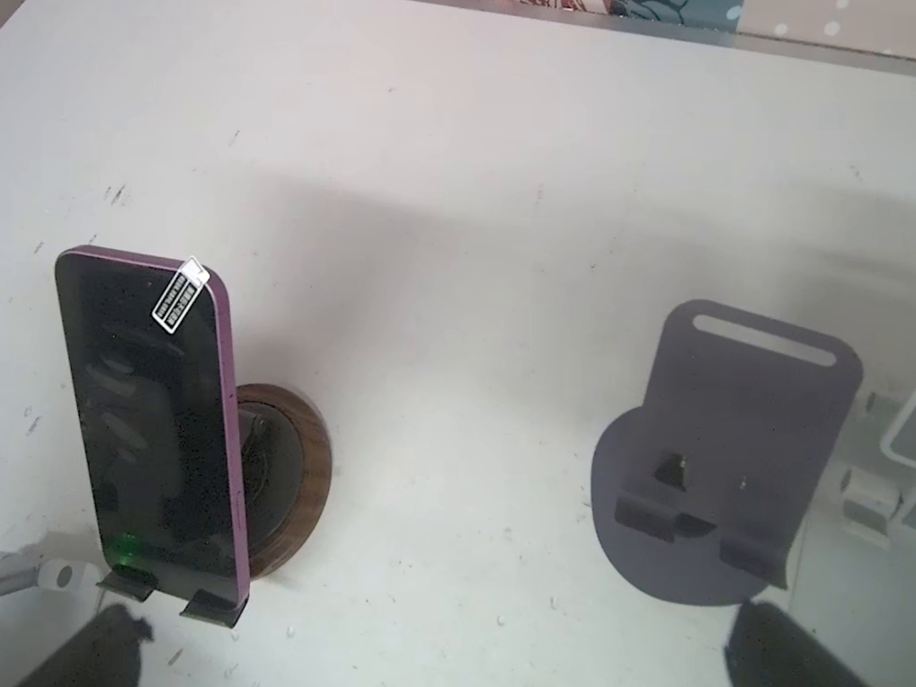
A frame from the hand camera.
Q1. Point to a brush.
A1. No brush in view, so I can't say.

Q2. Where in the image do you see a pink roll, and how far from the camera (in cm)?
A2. No pink roll in view, so I can't say.

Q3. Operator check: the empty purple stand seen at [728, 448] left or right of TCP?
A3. right

